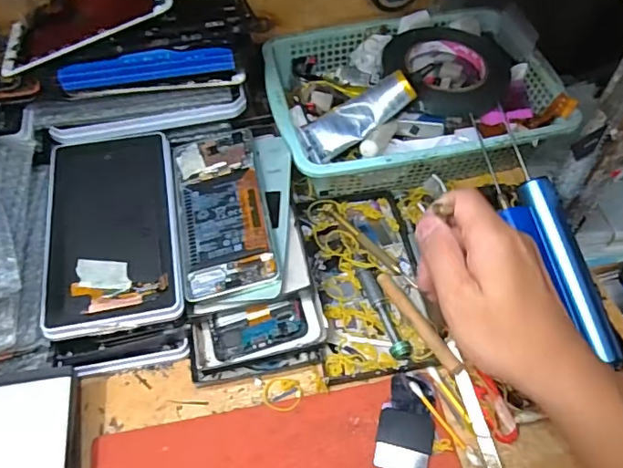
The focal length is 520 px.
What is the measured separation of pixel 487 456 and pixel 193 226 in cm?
27.6

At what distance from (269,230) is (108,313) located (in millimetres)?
133

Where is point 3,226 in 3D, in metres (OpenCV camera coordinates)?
(-0.203, -0.005, 0.344)

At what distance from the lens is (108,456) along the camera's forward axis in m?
0.364

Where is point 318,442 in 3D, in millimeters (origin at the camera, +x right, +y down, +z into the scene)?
(5, 147, 370)

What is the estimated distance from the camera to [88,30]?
413 millimetres

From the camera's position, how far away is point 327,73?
536 millimetres

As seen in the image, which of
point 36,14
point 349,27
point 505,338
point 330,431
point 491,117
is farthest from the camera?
point 349,27

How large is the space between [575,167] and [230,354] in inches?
11.68

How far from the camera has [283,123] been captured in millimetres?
458

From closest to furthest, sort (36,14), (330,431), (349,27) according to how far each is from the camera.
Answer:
1. (330,431)
2. (36,14)
3. (349,27)

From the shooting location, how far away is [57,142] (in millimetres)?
453

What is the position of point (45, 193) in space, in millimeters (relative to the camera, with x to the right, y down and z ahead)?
(-220, -33, 429)

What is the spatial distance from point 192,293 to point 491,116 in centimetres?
31.2

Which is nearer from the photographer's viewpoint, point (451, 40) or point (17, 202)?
point (17, 202)

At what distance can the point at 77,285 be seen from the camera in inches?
15.29

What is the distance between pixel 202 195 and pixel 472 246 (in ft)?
0.747

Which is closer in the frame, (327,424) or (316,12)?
(327,424)

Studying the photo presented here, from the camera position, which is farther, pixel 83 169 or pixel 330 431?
pixel 83 169

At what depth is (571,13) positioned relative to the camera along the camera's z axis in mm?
749

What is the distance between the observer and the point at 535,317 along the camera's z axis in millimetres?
284

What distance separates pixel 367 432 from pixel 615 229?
36.4 centimetres

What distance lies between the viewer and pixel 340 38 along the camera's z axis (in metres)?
0.533
